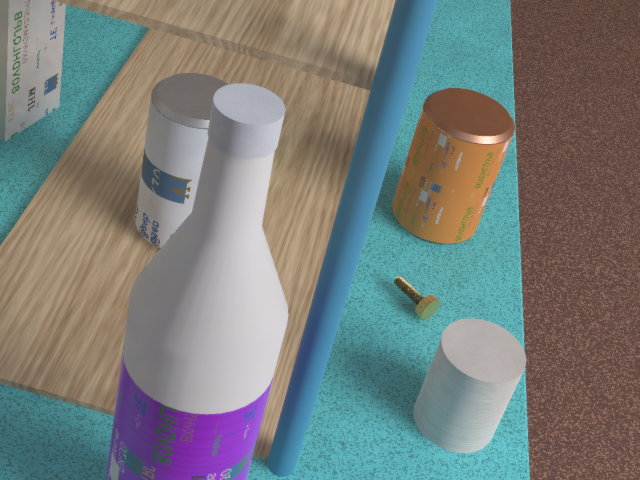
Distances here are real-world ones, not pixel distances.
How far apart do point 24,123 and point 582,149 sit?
168.5cm

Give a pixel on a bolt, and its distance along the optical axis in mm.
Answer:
(422, 303), 814 mm

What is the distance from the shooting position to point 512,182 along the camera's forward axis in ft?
3.249

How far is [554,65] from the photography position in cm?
263.8

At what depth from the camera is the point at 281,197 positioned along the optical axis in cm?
89.5

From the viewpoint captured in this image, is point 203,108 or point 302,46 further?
point 203,108

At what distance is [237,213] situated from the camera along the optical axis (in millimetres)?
467

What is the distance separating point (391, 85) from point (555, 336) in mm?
1449

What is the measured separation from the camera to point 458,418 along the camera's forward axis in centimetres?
71.1

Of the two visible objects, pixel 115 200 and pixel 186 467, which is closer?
pixel 186 467

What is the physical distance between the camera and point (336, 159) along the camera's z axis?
0.952 meters

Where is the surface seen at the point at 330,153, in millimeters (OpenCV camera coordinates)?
(9, -76, 957)

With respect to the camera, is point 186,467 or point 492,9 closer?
point 186,467

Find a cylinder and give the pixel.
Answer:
(468,385)

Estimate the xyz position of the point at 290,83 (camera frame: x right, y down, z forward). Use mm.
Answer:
(-28, -148, 1031)

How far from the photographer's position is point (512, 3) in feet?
9.356

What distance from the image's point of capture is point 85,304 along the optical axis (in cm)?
75.7

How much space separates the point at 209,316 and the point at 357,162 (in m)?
0.109

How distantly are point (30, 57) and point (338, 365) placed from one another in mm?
347
